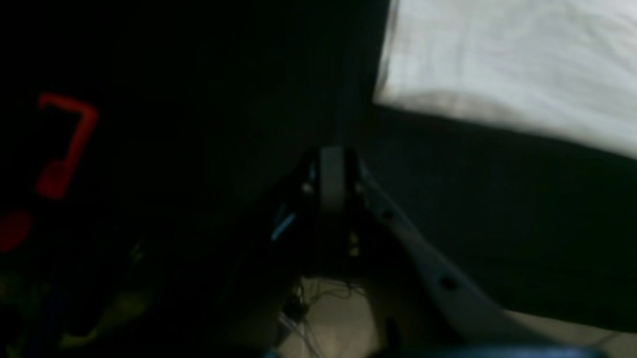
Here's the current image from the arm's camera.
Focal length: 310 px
Q1. From the camera, how far is pixel column 334, row 31 (cm)? No need to be exact.
A1. 20

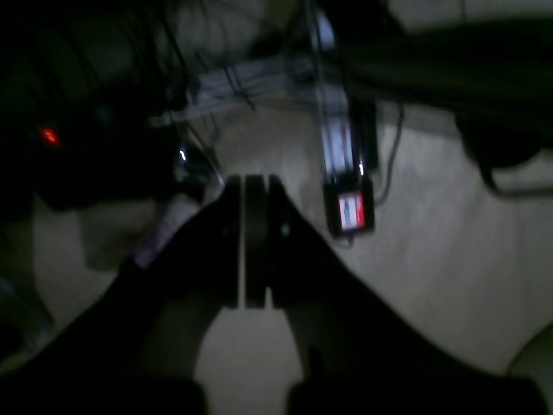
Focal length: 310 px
Q2. From the camera, how far is pixel column 521, row 231 (cm)? No need to be exact.
A2. 28

